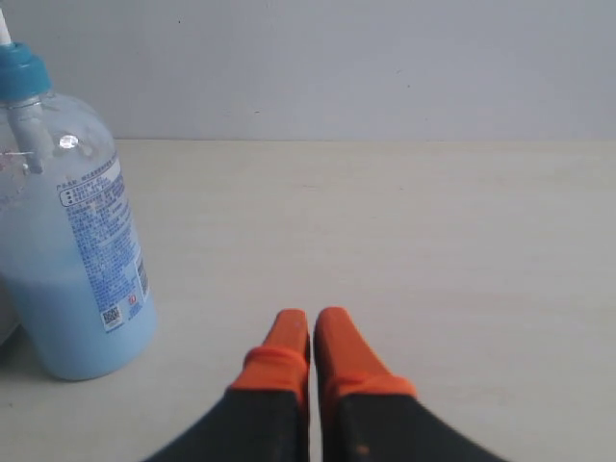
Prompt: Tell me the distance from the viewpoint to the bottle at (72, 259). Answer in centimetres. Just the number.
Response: 28

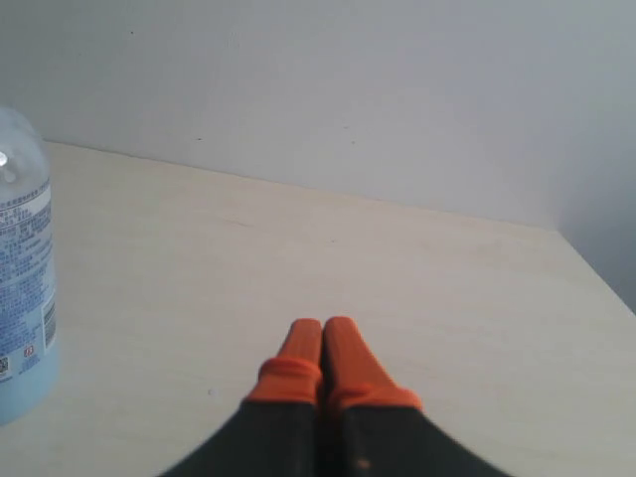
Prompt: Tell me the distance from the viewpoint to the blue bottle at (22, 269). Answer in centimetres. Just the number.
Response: 26

